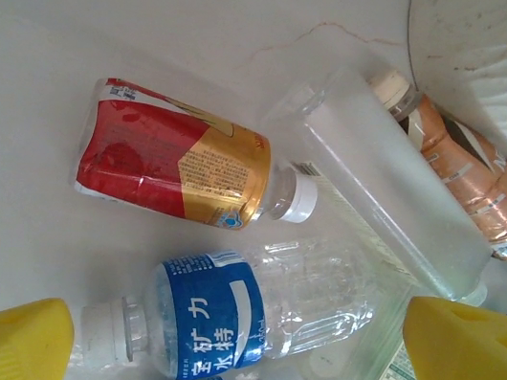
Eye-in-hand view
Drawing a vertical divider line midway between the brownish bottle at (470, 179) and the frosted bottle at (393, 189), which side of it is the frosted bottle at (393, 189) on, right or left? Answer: Left
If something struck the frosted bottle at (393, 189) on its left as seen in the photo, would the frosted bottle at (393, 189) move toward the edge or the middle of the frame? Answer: The edge
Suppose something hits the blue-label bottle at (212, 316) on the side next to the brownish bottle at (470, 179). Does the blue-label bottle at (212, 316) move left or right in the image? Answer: Left
